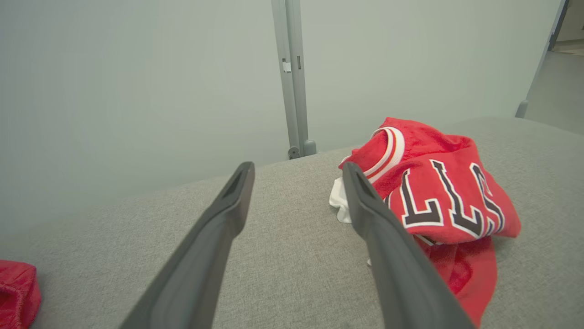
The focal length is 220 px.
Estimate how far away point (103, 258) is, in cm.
25.1
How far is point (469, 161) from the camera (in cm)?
17.6
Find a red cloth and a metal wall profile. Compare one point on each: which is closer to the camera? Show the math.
Red cloth: at (449, 202), depth ~ 15.5 cm
Metal wall profile: at (290, 24), depth ~ 57.1 cm
Compare the depths: 15.5 < 57.1
Closer to the camera: red cloth
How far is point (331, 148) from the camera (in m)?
0.78
